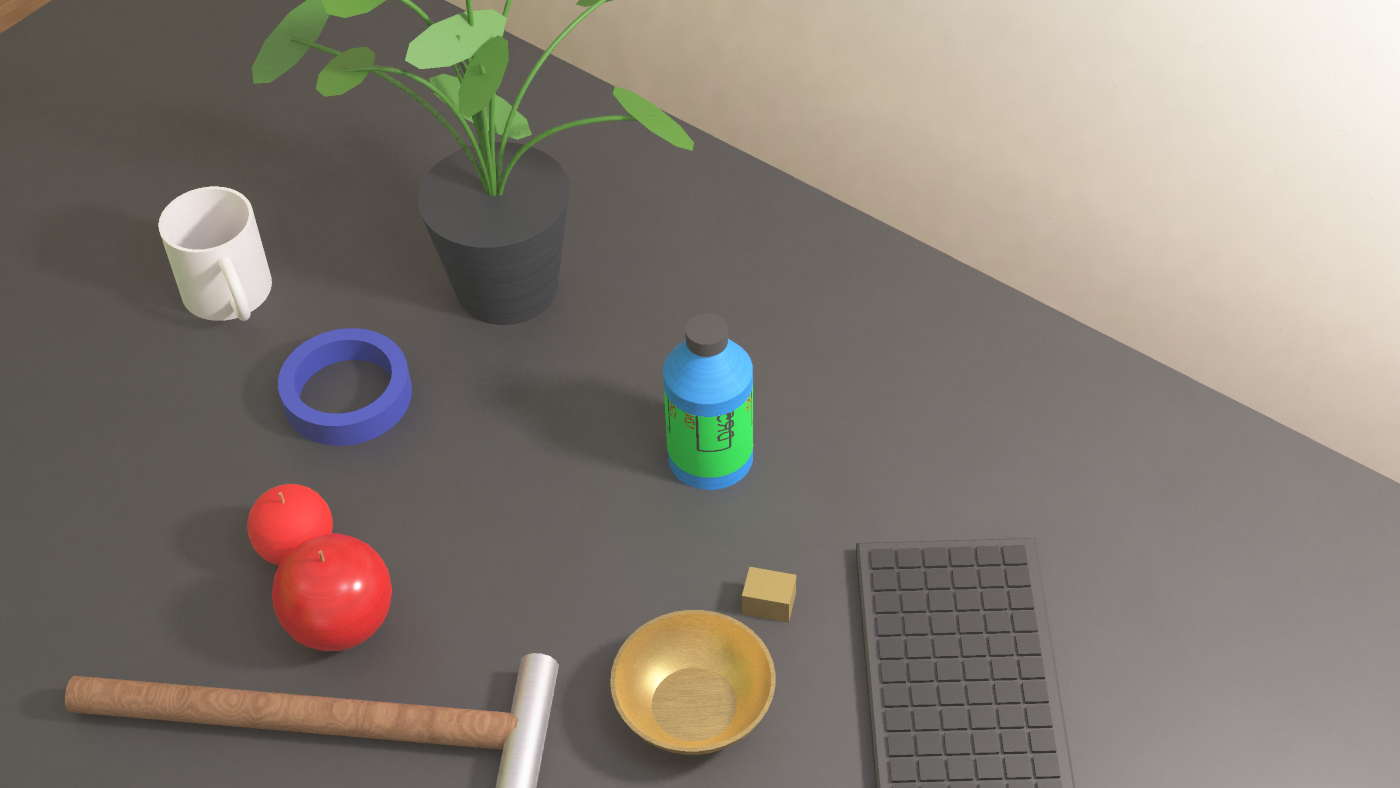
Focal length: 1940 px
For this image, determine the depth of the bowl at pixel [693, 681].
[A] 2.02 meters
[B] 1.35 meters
[B]
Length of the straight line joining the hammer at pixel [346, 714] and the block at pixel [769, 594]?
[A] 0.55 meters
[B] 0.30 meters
[B]
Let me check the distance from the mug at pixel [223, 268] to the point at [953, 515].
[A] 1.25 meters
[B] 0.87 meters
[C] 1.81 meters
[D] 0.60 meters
[D]
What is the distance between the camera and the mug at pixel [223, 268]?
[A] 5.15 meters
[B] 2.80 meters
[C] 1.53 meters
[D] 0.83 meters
[C]
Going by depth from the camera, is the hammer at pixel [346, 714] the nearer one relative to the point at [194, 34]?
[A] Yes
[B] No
[A]
